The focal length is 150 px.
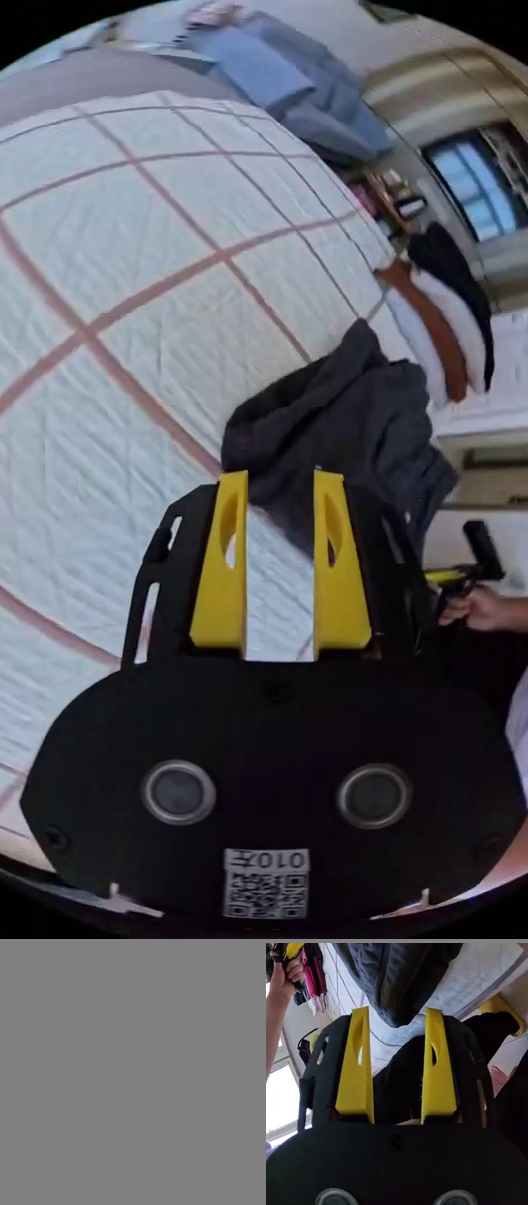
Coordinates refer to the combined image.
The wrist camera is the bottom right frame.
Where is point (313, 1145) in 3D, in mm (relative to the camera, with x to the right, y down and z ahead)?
(-31, 30, 52)

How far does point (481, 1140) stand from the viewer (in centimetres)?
5.3

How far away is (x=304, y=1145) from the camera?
0.170ft

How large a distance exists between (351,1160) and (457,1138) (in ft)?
0.127

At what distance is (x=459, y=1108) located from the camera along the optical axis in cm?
6.8

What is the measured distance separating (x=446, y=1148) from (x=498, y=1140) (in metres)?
0.022

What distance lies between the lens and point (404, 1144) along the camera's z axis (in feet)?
0.178

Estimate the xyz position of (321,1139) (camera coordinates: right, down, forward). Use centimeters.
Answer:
(-2.8, 2.7, 5.4)

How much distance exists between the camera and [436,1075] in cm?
7.6

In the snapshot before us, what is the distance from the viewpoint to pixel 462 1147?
0.052 meters

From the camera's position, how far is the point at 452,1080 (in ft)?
0.245

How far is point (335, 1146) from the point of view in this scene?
0.173ft

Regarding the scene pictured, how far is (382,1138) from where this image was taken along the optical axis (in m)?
0.055

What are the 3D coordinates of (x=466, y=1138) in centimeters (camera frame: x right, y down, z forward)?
(2.6, 2.6, 5.4)
